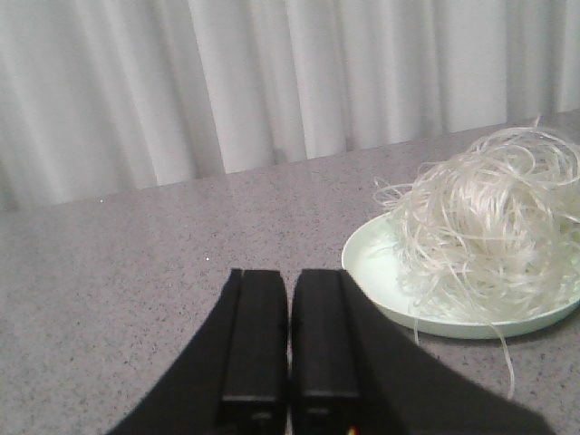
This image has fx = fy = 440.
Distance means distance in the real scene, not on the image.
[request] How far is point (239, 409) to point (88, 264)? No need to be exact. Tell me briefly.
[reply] The distance is about 19 inches.
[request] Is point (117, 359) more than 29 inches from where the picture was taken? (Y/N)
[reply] N.
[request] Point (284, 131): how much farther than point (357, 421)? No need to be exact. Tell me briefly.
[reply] Approximately 25 inches.
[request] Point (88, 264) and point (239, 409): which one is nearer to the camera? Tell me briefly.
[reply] Looks like point (239, 409).
